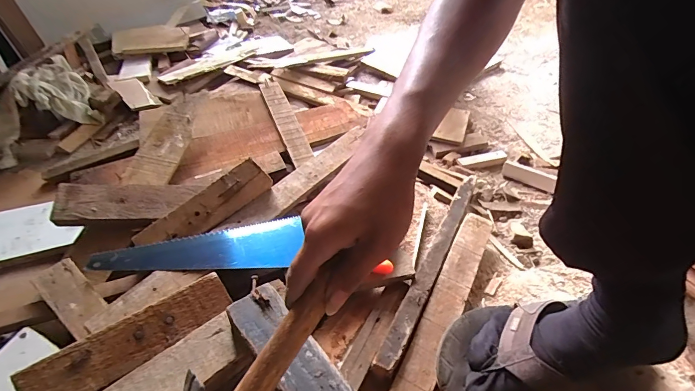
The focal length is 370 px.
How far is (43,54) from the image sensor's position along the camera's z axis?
863 mm

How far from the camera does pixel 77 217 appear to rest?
0.562 metres

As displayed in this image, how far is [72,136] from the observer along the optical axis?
83.8 cm

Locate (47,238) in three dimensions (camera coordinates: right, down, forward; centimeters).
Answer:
(-48.7, 6.9, 60.5)

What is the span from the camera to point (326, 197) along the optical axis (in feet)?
0.909

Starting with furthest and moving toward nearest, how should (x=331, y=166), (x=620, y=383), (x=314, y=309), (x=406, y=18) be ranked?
(x=406, y=18), (x=331, y=166), (x=620, y=383), (x=314, y=309)

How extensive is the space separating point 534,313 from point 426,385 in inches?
6.13

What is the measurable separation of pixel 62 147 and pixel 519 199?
38.09 inches

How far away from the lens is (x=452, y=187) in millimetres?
683

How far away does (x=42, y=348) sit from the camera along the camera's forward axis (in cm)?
43.6

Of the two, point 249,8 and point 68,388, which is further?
point 249,8

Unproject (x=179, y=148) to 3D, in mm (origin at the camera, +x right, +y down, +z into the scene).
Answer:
(-309, -87, 685)

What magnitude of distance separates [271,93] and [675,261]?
75.5 cm

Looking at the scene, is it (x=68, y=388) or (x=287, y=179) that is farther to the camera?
(x=287, y=179)

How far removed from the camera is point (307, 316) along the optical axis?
282 millimetres

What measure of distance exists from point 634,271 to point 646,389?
22.4 cm

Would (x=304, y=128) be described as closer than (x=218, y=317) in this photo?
No

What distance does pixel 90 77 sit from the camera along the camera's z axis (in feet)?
3.283

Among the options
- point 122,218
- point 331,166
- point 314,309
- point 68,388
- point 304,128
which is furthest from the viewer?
point 304,128

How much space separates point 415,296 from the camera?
0.496 metres

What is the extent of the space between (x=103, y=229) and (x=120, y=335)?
0.767ft

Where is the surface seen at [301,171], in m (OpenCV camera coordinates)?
(-0.081, -0.042, 0.658)

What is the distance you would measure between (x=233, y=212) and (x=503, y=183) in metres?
0.528
